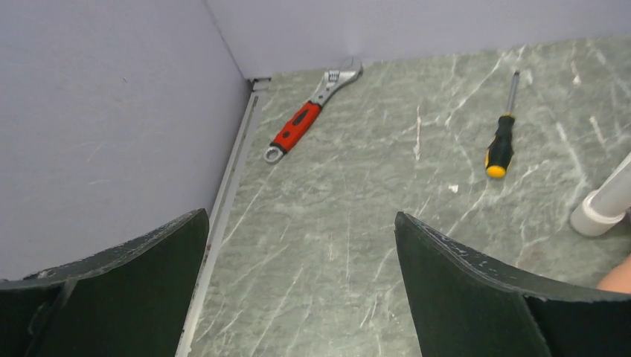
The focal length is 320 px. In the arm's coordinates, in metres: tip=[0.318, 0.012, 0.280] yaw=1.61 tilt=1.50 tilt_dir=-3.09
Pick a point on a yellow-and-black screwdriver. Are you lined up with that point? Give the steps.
Yellow-and-black screwdriver: at (500, 148)
Going straight down, the gripper lands at: (365, 327)
Gap right in the picture ≈ 0.192 m
Gap up in the picture ≈ 0.196 m
Picture right, in the arm's axes = (cos(yaw), sin(yaw)) = (cos(1.61), sin(1.61)) = (-0.039, 0.999)
Picture up, in the arm's axes = (-sin(yaw), cos(yaw)) = (-0.999, -0.039)
Move = gap right · picture right + gap up · picture up = 0.192 · (-0.039, 0.999) + 0.196 · (-0.999, -0.039) = (-0.203, 0.184) m
New position = tip + move = (0.318, 0.012) + (-0.203, 0.184) = (0.115, 0.196) m
Distance to move = √((-0.203)² + 0.184²) = 0.274 m
Lined up (within 0.02 m)? 0.274 ≥ 0.02, so no
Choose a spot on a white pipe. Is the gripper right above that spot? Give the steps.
White pipe: at (603, 207)
Going straight down, the gripper lands at: (365, 327)
Gap right in the picture ≈ 0.244 m
Gap up in the picture ≈ 0.084 m
Picture right, in the arm's axes = (cos(yaw), sin(yaw)) = (cos(1.61), sin(1.61)) = (-0.039, 0.999)
Picture up, in the arm's axes = (-sin(yaw), cos(yaw)) = (-0.999, -0.039)
Move = gap right · picture right + gap up · picture up = 0.244 · (-0.039, 0.999) + 0.084 · (-0.999, -0.039) = (-0.093, 0.240) m
New position = tip + move = (0.318, 0.012) + (-0.093, 0.240) = (0.225, 0.252) m
Distance to move = √((-0.093)² + 0.240²) = 0.257 m
Lined up (within 0.02 m)? 0.257 ≥ 0.02, so no
